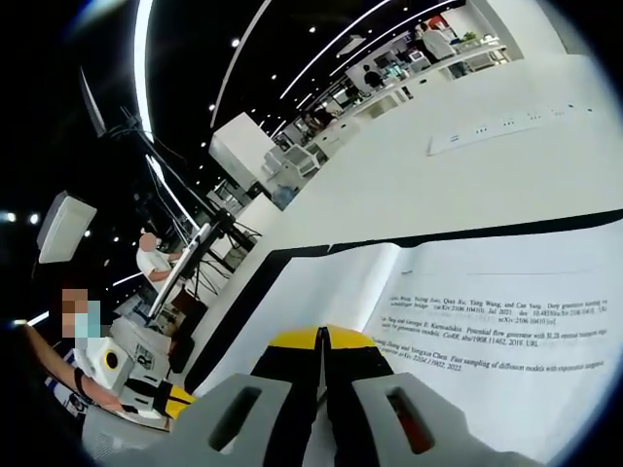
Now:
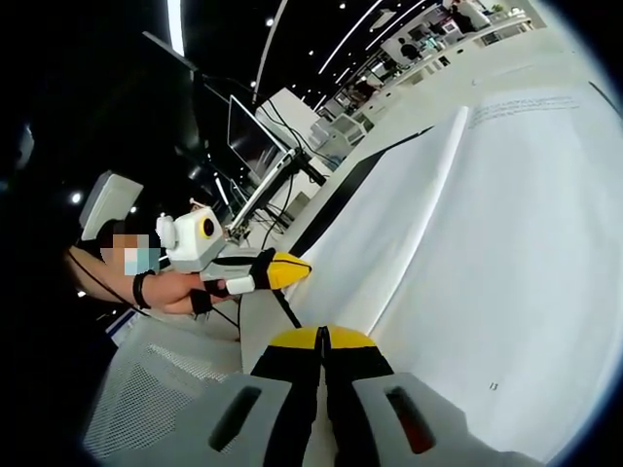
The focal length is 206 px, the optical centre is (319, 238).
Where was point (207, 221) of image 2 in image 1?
[110, 355]
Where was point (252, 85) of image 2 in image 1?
[211, 108]
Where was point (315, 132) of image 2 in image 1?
[269, 161]
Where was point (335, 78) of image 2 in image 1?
[296, 103]
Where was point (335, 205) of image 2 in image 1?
[231, 322]
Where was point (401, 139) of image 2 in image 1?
[309, 244]
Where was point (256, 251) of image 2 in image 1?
[157, 377]
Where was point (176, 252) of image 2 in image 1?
[96, 375]
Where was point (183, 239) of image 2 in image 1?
[97, 368]
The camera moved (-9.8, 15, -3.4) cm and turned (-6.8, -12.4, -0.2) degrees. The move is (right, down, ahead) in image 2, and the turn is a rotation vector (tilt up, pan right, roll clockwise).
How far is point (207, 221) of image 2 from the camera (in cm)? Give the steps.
Match in image 1: (110, 355)
Lens distortion: too large to triangulate
Depth ≈ 22.6 cm
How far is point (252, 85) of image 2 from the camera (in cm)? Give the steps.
Match in image 1: (211, 108)
Lens distortion: too large to triangulate
Depth ≈ 303.2 cm
